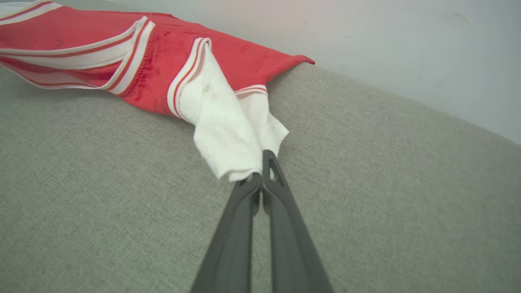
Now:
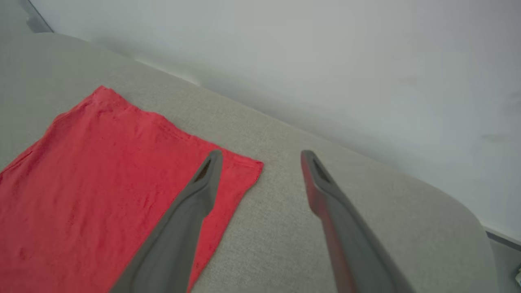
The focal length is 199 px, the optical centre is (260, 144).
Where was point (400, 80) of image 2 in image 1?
[447, 15]
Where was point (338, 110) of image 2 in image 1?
[373, 64]
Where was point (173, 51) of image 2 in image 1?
[196, 13]
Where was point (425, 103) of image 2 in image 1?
[476, 43]
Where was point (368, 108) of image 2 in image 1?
[408, 56]
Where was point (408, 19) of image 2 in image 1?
out of view
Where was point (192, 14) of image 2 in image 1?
out of view
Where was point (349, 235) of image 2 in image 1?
on the gripper
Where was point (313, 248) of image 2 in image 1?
[369, 165]
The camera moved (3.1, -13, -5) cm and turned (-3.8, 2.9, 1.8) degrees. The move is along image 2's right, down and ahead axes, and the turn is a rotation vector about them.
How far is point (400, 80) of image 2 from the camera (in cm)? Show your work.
In image 1: (447, 15)
Lens distortion: too large to triangulate
Depth: about 36.9 cm
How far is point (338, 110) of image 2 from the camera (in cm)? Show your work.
In image 1: (373, 64)
Lens distortion: small
Without the rotation = (373, 64) rotated by (3.8, -2.9, -1.8) degrees = (360, 47)
Parallax in y = 47 - 110 = -63 px
Pixels from centre = 47 - 144 = -97 px
Depth = (focal length * move down - pixels from centre * move ahead) / parallax = (199 * (-13) - (-97) * (-5)) / (-63) = (-2587 - 485) / (-63) = -3072 / (-63) = 48.8 cm
